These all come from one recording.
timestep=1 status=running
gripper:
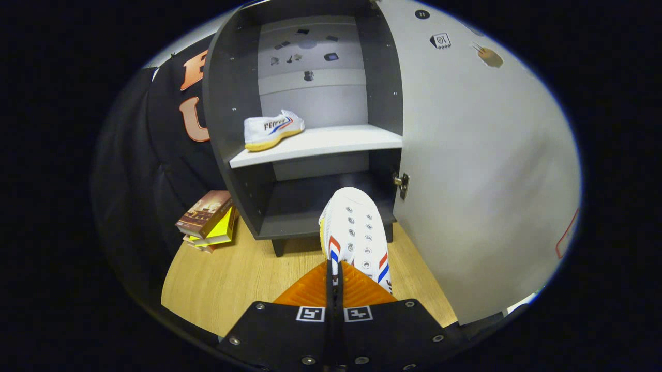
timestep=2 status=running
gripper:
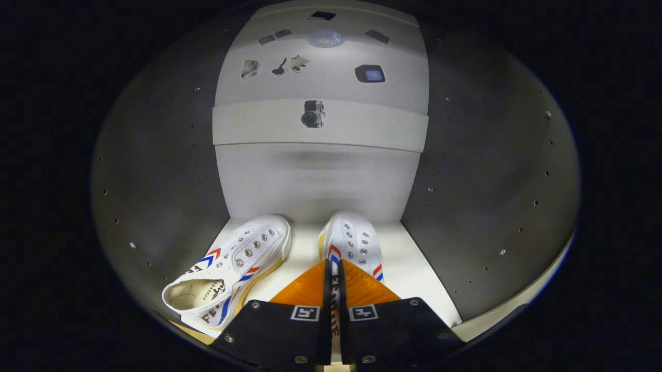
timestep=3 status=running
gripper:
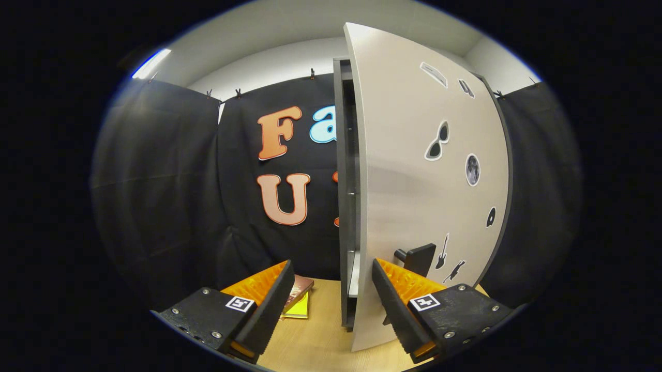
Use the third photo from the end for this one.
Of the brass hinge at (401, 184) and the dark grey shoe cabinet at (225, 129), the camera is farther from the brass hinge.
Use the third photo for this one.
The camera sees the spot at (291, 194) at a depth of 0.755 m.
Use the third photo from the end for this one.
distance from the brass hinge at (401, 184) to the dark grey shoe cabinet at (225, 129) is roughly 0.352 m
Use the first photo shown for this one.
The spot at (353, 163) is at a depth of 0.574 m.
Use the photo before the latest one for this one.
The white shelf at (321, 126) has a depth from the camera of 0.204 m.
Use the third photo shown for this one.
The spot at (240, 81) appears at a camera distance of 0.833 m.
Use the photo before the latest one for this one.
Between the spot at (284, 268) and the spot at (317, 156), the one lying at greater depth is the spot at (317, 156).
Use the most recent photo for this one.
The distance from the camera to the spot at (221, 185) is 0.825 m.
